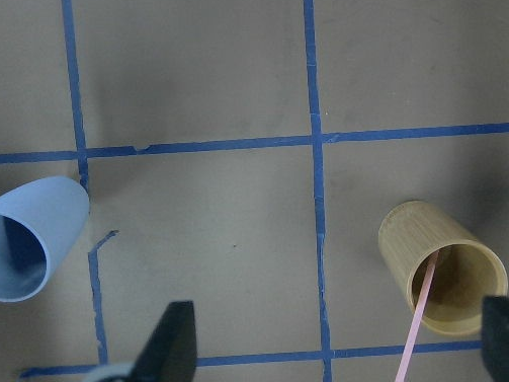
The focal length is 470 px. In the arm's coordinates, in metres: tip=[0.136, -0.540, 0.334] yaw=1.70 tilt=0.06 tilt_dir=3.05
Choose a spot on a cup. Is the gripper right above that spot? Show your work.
Cup: at (33, 222)
Spot straight below the gripper: (308, 178)
Offset right in the picture: about -0.219 m
Offset up in the picture: about -0.013 m
Picture right, in the arm's axes = (cos(yaw), sin(yaw)) = (cos(1.70), sin(1.70)) = (-0.129, 0.992)
Picture up, in the arm's axes = (-sin(yaw), cos(yaw)) = (-0.992, -0.129)
Move = offset right * picture right + offset up * picture up = -0.219 * (-0.129, 0.992) + (-0.013) * (-0.992, -0.129) = (0.041, -0.216) m
Goal = tip + move = (0.136, -0.540) + (0.041, -0.216) = (0.177, -0.756) m
Length of the move = sqrt(0.041^2 + (-0.216)^2) = 0.220 m
Lined up (within 0.02 m)? 0.220 >= 0.02, so no
